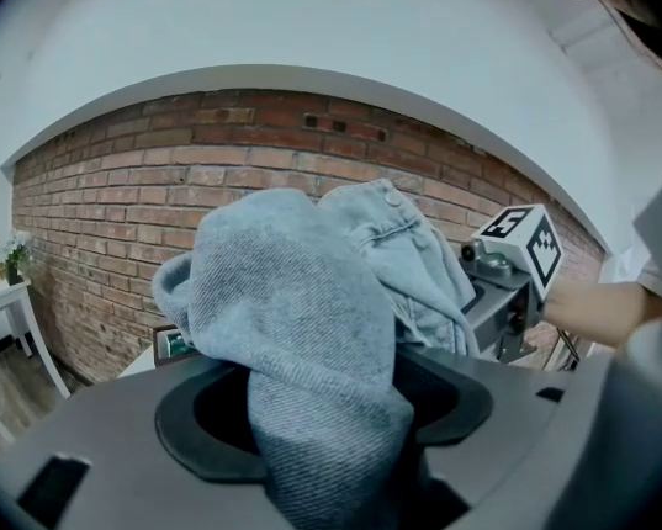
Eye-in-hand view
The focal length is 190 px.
measured depth of the denim at (306,344)	0.06 metres
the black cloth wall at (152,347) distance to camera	No black cloth wall in this image
dist point (250,280) to point (347,105)	0.56 metres
